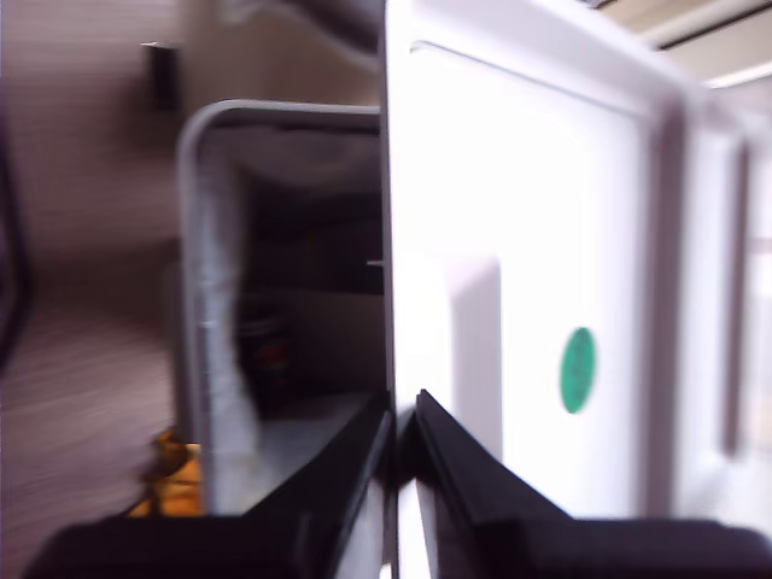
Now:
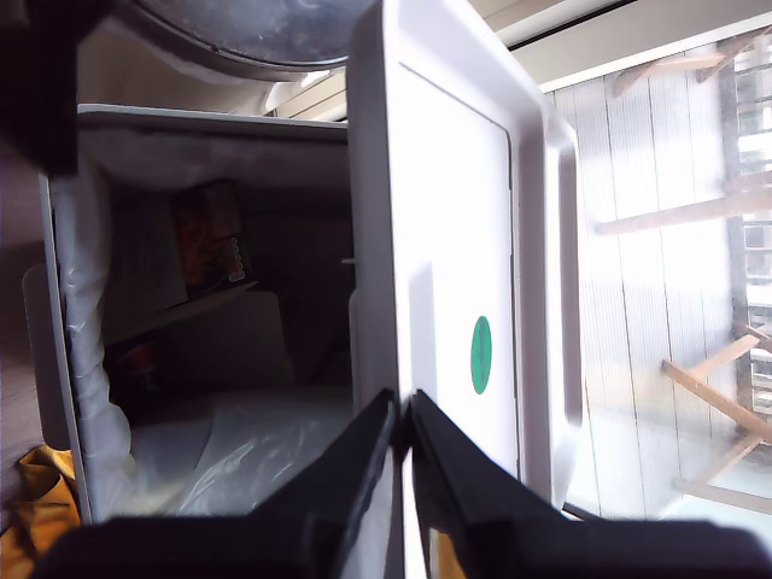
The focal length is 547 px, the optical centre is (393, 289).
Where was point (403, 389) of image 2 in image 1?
moved
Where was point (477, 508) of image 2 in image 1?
on the gripper
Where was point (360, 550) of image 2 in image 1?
on the gripper
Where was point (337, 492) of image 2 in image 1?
on the gripper
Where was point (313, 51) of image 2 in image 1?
hidden
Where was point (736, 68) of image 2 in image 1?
out of view
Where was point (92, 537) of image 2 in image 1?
on the gripper
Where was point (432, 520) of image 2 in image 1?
on the gripper
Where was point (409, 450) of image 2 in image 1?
moved
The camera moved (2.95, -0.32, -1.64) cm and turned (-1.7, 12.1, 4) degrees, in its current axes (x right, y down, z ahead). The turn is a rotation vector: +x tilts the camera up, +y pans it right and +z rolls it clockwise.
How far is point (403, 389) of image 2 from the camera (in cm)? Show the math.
In image 1: it moved, so can't triangulate
Depth ≈ 12.6 cm
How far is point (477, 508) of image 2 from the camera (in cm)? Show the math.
In image 1: it moves with the camera, so can't triangulate
Depth ≈ 8.0 cm
